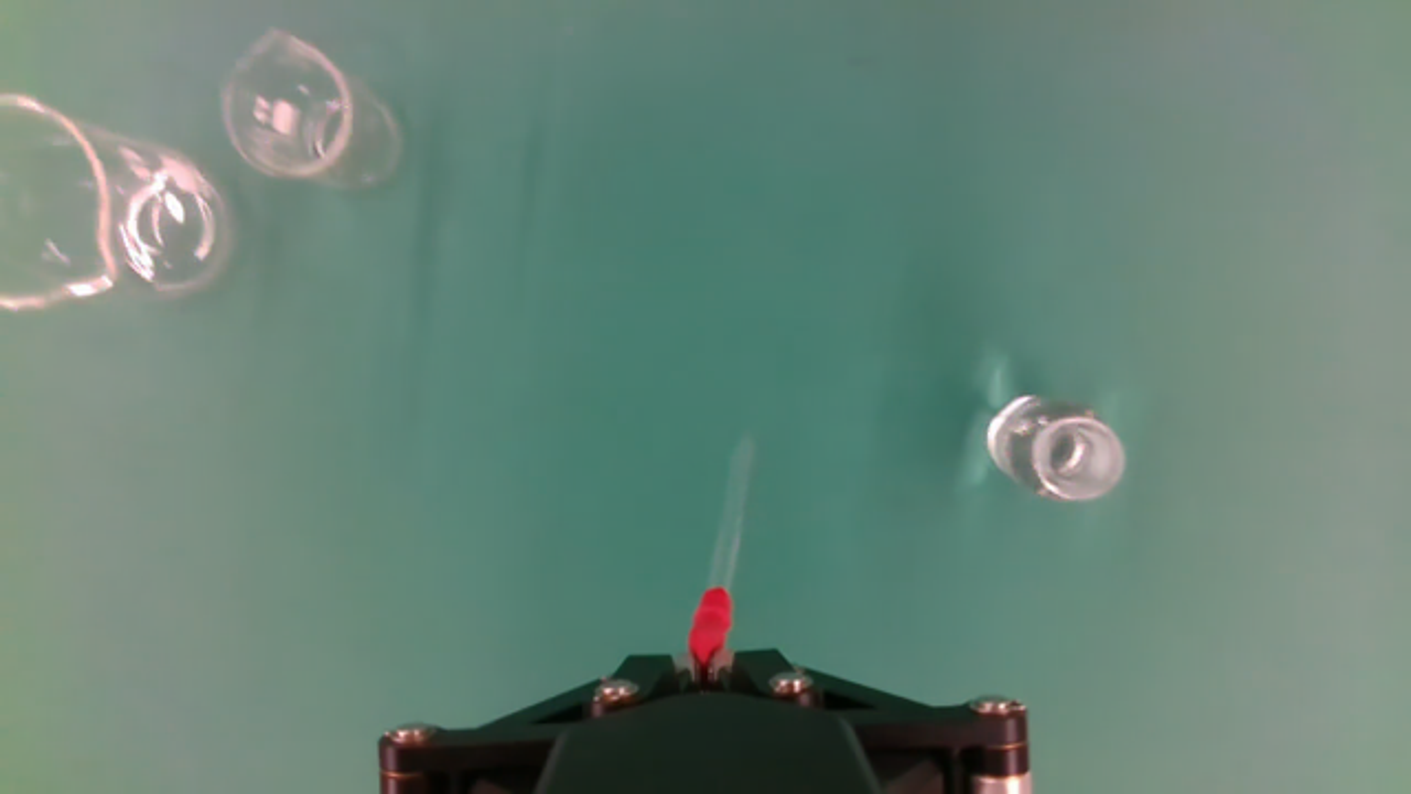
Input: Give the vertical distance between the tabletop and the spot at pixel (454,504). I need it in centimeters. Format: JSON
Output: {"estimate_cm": 0.0}
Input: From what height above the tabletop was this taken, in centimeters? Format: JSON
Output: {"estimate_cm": 52.2}
